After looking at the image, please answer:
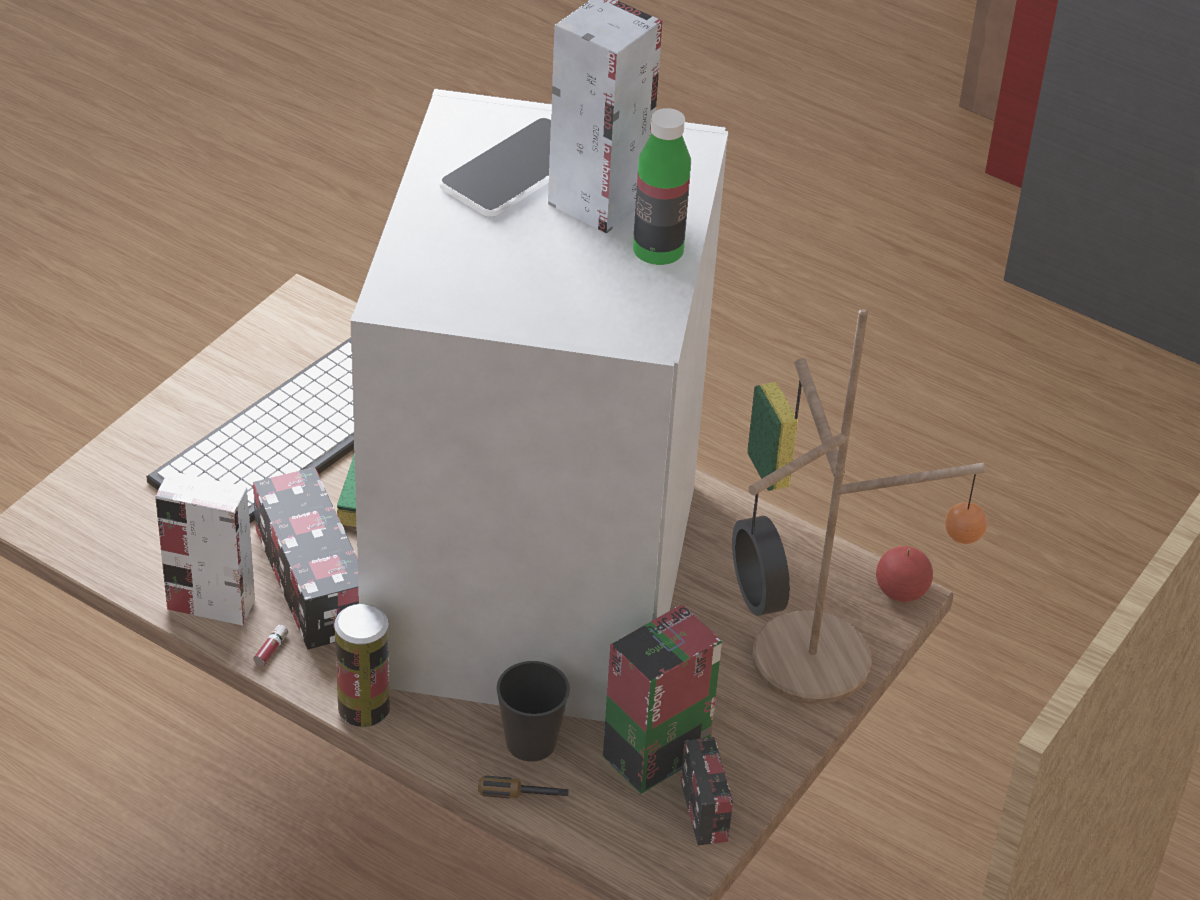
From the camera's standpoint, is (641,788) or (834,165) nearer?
(641,788)

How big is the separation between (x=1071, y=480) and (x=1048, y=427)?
0.118 meters

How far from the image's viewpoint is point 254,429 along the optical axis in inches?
113.94

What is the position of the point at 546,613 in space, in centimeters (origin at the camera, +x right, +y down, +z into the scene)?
(-5.3, 16.2, 252.8)

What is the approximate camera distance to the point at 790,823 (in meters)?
3.359

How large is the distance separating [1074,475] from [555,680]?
4.979 ft

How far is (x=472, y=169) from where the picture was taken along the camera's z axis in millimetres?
2466

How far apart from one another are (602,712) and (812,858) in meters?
0.799

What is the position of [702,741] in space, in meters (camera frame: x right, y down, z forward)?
(0.101, 0.288, 2.527)

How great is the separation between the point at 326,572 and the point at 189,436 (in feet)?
1.118

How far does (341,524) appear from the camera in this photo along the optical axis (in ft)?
8.885

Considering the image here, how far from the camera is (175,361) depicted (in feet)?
13.013

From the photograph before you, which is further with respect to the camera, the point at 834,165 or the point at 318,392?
the point at 834,165

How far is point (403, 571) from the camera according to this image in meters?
2.521

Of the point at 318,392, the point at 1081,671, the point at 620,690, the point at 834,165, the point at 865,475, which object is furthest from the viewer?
the point at 834,165

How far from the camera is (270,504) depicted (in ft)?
8.939

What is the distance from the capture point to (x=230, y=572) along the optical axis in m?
2.646
